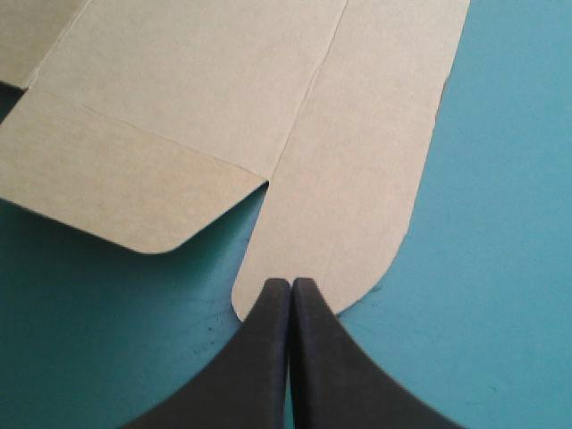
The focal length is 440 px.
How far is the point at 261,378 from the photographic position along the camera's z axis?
0.073 meters

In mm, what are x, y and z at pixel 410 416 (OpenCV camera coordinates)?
(18, 31, 62)

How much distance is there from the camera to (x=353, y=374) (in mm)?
75

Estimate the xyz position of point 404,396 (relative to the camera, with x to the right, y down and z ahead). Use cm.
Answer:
(1.8, 3.1, 6.9)

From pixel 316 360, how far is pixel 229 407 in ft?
0.068

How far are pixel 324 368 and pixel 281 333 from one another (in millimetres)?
16

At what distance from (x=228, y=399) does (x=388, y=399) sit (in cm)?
2.4

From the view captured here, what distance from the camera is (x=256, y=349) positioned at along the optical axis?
83mm

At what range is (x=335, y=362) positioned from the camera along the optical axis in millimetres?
79

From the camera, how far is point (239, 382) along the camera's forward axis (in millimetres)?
72

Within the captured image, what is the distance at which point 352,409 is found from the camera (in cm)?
6.4

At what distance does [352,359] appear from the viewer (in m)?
0.080

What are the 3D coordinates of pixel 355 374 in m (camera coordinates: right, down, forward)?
(0.012, 0.031, 0.075)

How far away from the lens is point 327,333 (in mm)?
89

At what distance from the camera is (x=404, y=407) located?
0.065 meters
